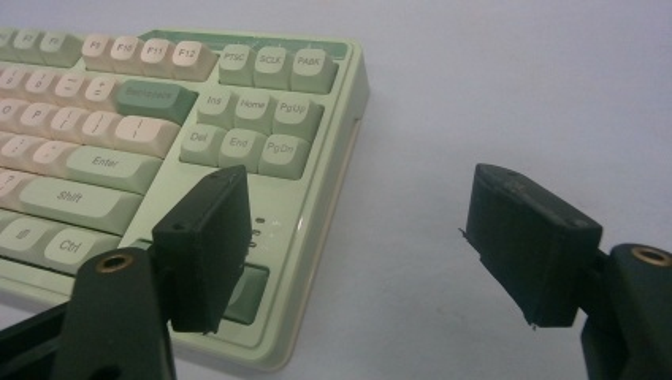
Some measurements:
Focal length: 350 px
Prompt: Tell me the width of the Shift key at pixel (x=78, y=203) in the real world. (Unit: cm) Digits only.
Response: 1.7

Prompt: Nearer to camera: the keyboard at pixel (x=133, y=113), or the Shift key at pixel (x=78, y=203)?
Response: Shift key

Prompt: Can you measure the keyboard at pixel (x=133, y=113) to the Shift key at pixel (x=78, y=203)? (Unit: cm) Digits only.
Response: 5.0

